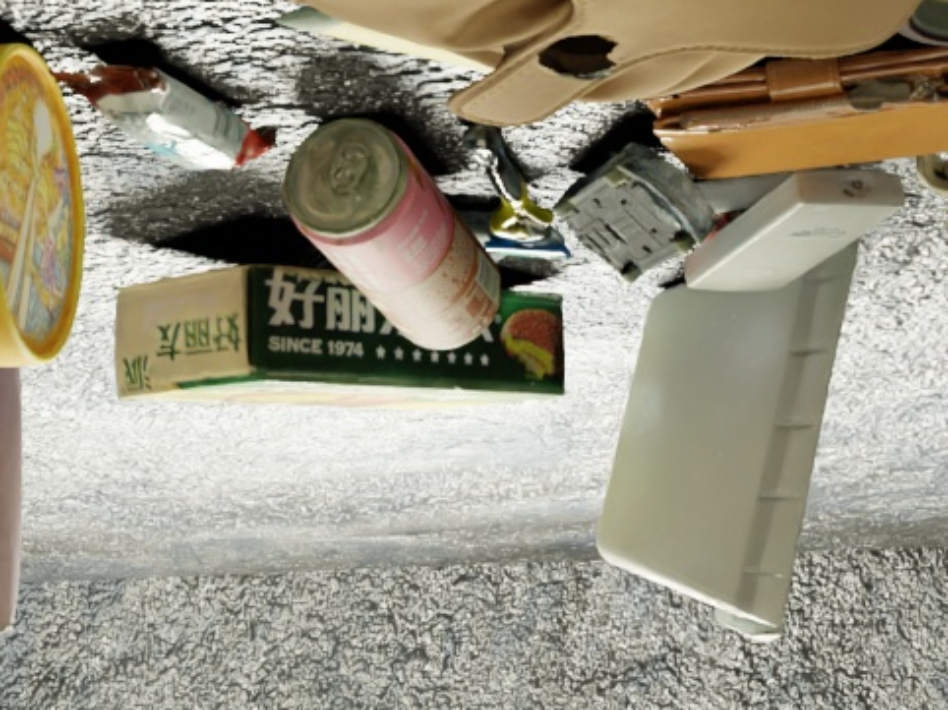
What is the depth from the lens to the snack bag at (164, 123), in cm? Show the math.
Edge pixels: (65, 71), (239, 167)
Real span across the view ~ 7.9 cm
Span in pixels = sqrt((239 - 65)**2 + (167 - 71)**2) = 199 px
Focal length ~ 1800 px
Depth = focal length * real span / span in pixels = 1800 * 7.9 / 199 = 71.5 cm
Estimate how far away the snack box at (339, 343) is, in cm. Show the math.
Edge pixels: (114, 329), (563, 343)
Real span across the view ~ 24.8 cm
Span in pixels = sqrt((563 - 114)**2 + (343 - 329)**2) = 449 px
Depth = focal length * real span / span in pixels = 1800 * 24.8 / 449 = 99.4 cm
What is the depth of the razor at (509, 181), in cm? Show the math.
Edge pixels: (474, 125), (531, 259)
Real span across the view ~ 6.8 cm
Span in pixels = sqrt((531 - 474)**2 + (259 - 125)**2) = 146 px
Depth = focal length * real span / span in pixels = 1800 * 6.8 / 146 = 83.8 cm
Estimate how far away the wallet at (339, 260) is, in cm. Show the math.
Edge pixels: (314, 246), (488, 237)
Real span across the view ~ 9.1 cm
Span in pixels = sqrt((488 - 314)**2 + (246 - 237)**2) = 174 px
Depth = focal length * real span / span in pixels = 1800 * 9.1 / 174 = 94.1 cm
